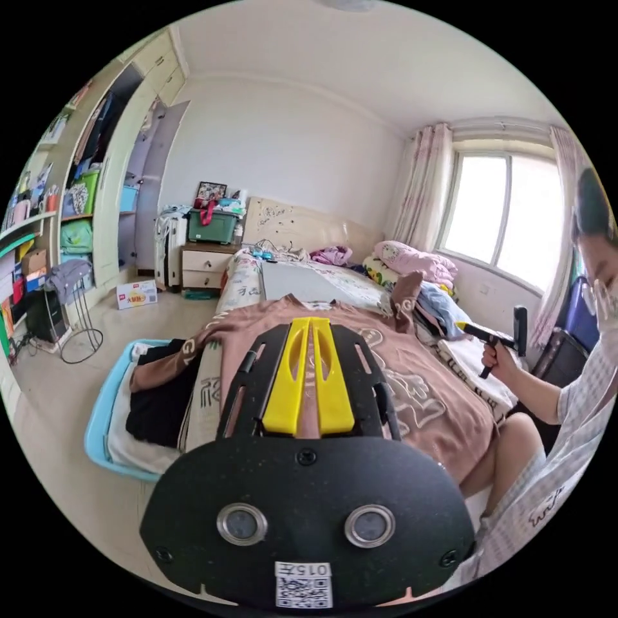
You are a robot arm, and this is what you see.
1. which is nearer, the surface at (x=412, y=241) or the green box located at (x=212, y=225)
green box located at (x=212, y=225)
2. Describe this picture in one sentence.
A fisheye view from a gripper with yellow fingers shows a bedroom where a brown sweatshirt is spread out on a bed, with a person at the right holding a black device.
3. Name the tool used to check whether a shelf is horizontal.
A spirit level
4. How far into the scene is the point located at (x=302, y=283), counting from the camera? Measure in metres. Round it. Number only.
1.1
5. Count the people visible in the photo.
There is one person.
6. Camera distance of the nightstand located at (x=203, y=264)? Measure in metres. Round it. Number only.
1.6
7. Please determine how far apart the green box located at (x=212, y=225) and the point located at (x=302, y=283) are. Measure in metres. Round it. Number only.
1.4
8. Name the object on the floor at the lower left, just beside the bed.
It is a light blue basket with clothes in it.
